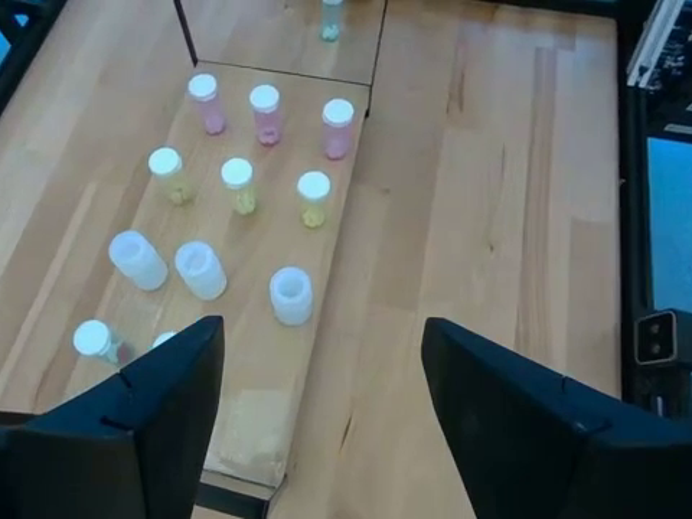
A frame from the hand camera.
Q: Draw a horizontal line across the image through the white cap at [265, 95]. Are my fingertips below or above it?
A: below
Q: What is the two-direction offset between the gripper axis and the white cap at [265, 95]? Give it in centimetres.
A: left: 2.6 cm, up: 5.4 cm
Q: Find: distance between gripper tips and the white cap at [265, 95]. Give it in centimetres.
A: 36.2 cm
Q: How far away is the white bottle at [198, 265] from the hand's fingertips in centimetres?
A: 27.0 cm
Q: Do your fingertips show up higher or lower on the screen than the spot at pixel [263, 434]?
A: higher
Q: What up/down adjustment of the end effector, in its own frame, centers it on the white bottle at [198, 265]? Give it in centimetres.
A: down: 7.2 cm
